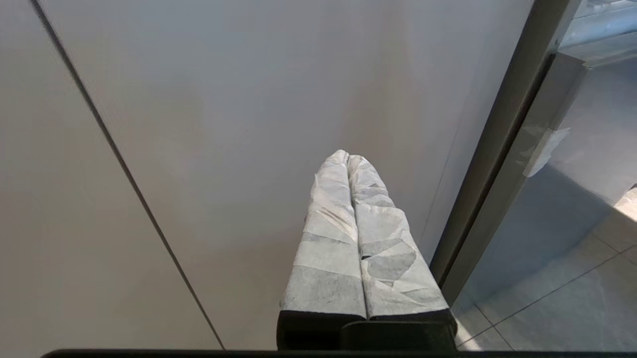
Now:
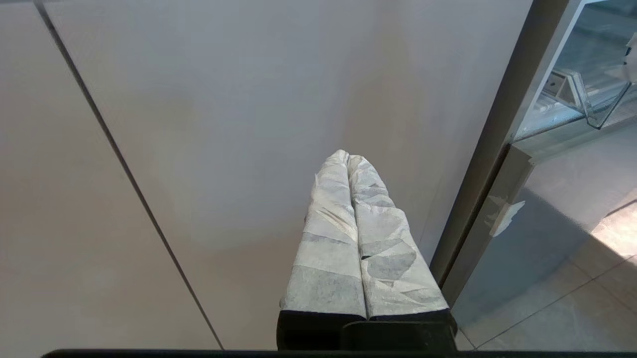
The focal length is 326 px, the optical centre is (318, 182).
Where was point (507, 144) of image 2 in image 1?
[550, 55]
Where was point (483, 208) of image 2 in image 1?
[516, 144]
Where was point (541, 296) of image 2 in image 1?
[564, 271]
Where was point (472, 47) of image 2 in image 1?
out of view
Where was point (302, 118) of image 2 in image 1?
out of view
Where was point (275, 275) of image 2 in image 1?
[267, 216]
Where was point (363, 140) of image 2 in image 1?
[378, 18]
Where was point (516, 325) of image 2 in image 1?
[537, 301]
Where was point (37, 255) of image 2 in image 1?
out of view
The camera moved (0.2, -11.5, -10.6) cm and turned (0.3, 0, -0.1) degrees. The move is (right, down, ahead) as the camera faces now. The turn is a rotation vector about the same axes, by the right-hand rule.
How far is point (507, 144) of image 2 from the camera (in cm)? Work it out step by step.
Same point in image 1: (550, 55)
Lens distortion: small
Corrected for the turn = (550, 55) rotated by (-0.3, 0, 0.1) degrees = (550, 57)
Shift in y = 57 − 144 = -87 px
Pixels from centre = 57 − 182 = -125 px
Depth = (focal length × move down − pixels from centre × move ahead) ÷ shift = (326 × (-11.5) − (-125) × (-10.6)) ÷ (-87) = (-3749 − 1325) ÷ (-87) = -5074 ÷ (-87) = 58.3 cm
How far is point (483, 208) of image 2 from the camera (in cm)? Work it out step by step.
Same point in image 1: (516, 144)
Lens distortion: small
Corrected for the turn = (516, 144) rotated by (-0.3, 0, 0.1) degrees = (516, 146)
Shift in y = 146 − 208 = -62 px
Pixels from centre = 146 − 182 = -36 px
Depth = (focal length × move down − pixels from centre × move ahead) ÷ shift = (326 × (-11.5) − (-36) × (-10.6)) ÷ (-62) = (-3749 − 381.6) ÷ (-62) = -4130.6 ÷ (-62) = 66.6 cm
